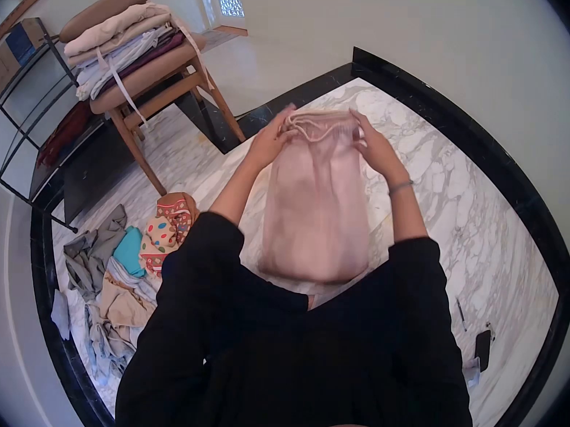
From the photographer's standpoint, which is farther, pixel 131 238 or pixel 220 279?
pixel 131 238

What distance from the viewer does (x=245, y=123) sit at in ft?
3.196

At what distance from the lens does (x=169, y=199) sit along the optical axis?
0.775 meters

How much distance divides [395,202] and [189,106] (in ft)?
3.866

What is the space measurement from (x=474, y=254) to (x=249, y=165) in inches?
33.61

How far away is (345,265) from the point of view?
0.553 meters

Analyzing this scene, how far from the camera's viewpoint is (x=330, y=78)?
3.516 ft

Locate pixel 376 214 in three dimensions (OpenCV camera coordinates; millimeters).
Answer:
(317, 5, 724)

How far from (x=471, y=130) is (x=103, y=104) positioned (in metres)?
1.571

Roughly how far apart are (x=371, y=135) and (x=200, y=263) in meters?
0.399

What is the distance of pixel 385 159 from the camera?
1.265 feet

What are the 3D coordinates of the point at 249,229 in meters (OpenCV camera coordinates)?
(-0.116, 0.054, 0.731)

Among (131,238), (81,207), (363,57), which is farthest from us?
(363,57)

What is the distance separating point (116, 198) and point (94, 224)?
18.1 centimetres

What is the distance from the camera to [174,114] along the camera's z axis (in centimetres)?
102.4

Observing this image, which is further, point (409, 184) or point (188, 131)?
point (188, 131)

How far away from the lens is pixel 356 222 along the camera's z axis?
0.542m

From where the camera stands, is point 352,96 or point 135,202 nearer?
point 135,202

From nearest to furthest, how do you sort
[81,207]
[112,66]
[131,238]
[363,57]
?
[112,66]
[131,238]
[81,207]
[363,57]

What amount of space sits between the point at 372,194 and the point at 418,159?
0.302 meters

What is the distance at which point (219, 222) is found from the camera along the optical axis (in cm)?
37.4

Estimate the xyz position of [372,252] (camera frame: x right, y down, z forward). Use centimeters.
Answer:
(28.4, 12.6, 67.7)

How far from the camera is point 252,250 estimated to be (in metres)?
0.704
